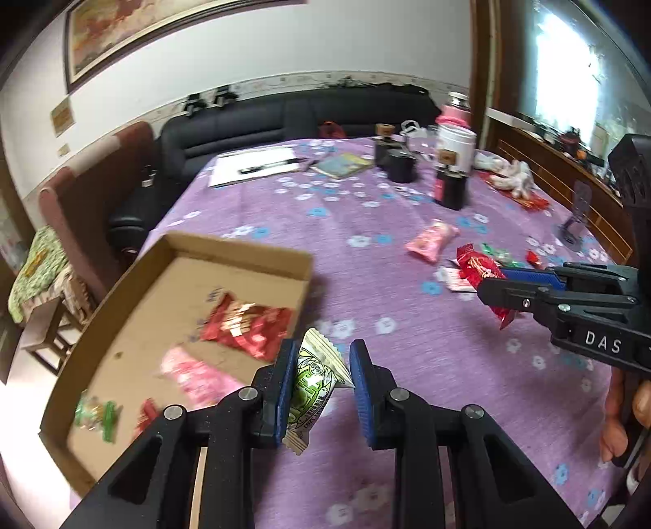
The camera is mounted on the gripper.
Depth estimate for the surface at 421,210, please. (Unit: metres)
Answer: approx. 0.351 m
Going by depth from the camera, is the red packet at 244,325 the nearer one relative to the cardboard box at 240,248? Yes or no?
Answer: yes
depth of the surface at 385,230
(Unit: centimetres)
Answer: approx. 32.1 cm
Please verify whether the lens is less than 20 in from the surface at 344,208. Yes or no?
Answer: yes
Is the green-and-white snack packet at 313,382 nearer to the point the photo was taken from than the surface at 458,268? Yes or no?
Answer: yes
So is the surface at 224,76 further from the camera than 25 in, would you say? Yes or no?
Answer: yes
